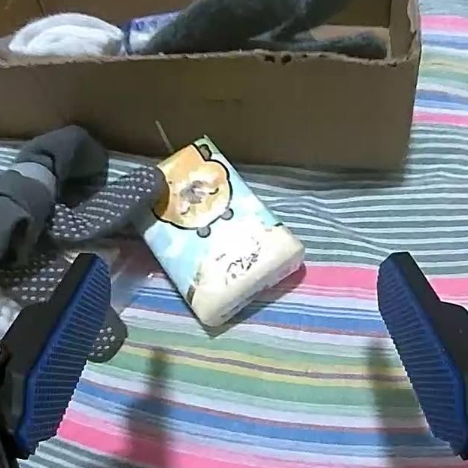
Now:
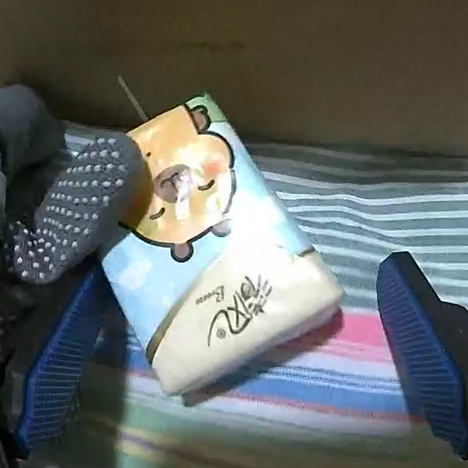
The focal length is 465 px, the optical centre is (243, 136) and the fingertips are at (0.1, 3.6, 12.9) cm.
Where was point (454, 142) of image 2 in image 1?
[376, 162]
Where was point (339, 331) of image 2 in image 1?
[304, 278]
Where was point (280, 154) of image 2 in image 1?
[262, 171]
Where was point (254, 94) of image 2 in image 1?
[248, 132]
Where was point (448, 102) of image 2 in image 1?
[367, 137]
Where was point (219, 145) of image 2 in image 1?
[218, 167]
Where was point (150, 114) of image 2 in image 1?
[175, 147]
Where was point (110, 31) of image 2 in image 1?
[155, 92]
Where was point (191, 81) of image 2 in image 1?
[205, 123]
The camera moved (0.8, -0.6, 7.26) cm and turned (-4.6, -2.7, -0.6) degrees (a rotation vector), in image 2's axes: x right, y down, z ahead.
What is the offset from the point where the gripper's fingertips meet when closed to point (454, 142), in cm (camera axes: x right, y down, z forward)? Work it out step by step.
Same point in image 1: (376, 162)
Lens distortion: too large to triangulate
Estimated depth ≈ 12.7 cm
Right of the camera ≈ 6.2 cm
Down from the camera ≈ 0.2 cm
Offset = (right, down, depth) - fingertips = (6.2, 0.2, 12.7) - (0.1, 3.6, 12.9) = (6.1, -3.4, -0.2) cm
Would the fingertips close on that exact spot? no
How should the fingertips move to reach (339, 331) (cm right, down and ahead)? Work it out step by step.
Same point in image 1: (304, 278)
Lens distortion: significant, but it mostly cancels in the depth
Corrected for the turn = (304, 278) rotated by (4.6, 2.7, 0.6) degrees = (324, 240)
Shift in y = 240 - 331 = -91 px
Pixels from centre = 240 - 136 = 104 px
Depth = (focal length * move down - pixels from centre * move ahead) / shift = (465 * (-0.6) - 104 * 7.26) / (-91) = (-279 - 755.04) / (-91) = -1034.04 / (-91) = 11.4 cm
Right of the camera ≈ 2.5 cm
Down from the camera ≈ 5.1 cm
Offset = (right, down, depth) - fingertips = (2.5, 5.1, 11.4) - (0.1, 3.6, 12.9) = (2.4, 1.5, -1.5) cm
Would the fingertips close on that exact spot? maybe
